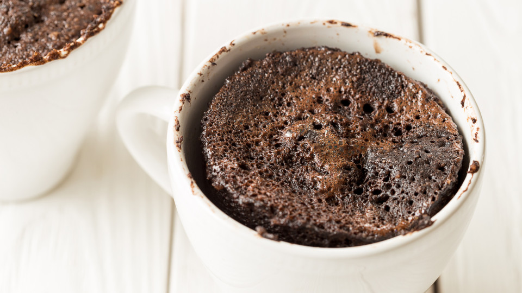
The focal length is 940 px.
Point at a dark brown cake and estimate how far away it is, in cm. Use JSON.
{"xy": [329, 149], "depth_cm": 27.5}
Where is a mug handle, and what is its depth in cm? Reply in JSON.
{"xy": [143, 132], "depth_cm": 34.0}
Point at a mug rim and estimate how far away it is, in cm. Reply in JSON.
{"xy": [319, 250], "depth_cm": 24.5}
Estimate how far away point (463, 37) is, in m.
0.398
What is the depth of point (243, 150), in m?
0.275
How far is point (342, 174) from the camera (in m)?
0.270
